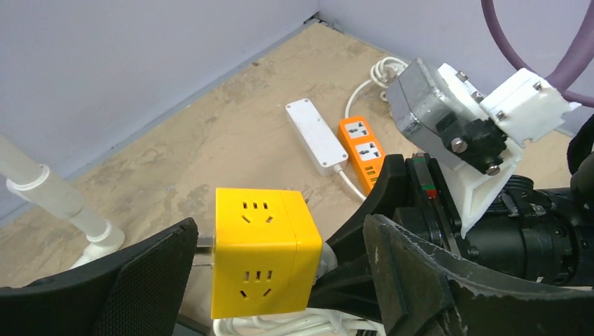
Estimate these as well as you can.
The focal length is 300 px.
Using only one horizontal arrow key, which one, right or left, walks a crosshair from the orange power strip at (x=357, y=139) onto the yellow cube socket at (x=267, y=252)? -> left
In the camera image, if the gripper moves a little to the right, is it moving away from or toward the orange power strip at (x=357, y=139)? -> toward
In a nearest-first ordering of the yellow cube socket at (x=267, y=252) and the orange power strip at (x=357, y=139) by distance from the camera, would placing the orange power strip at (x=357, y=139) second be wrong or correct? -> correct
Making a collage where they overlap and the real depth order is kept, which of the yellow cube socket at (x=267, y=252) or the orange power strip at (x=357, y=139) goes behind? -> the orange power strip
